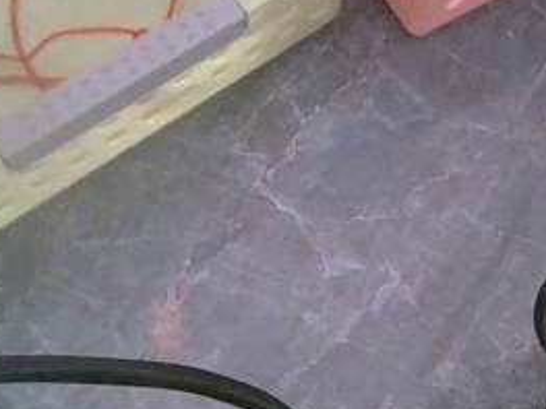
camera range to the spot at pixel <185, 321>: 29.3 cm
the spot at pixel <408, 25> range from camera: 31.9 cm
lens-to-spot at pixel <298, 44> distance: 32.5 cm
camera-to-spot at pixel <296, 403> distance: 28.6 cm
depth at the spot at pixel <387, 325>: 29.4 cm
